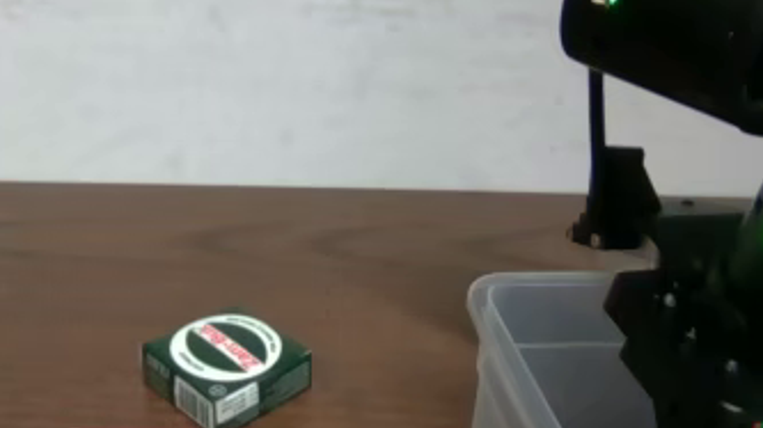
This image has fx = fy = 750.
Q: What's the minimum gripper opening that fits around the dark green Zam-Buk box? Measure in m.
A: 0.066 m.
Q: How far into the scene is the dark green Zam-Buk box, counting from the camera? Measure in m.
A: 0.363 m.
